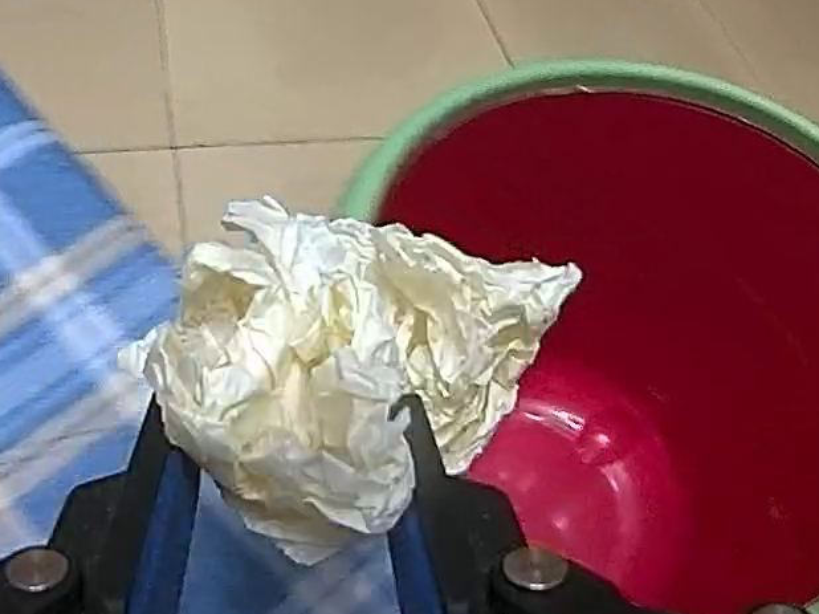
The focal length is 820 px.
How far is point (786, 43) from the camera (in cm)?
134.7
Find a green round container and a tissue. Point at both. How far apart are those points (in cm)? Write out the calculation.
Green round container: pixel (370, 187), depth ≈ 27.0 cm
Tissue: pixel (310, 325), depth ≈ 10.7 cm
Gap in the image plane ≈ 3.1 cm
Depth gap = 27.0 - 10.7 = 16.3 cm
Total distance = √(gap in the image plane² + depth gap²) = √(3.1² + 16.3²) = 16.6 cm
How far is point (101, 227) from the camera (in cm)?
21.5
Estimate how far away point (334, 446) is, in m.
0.099
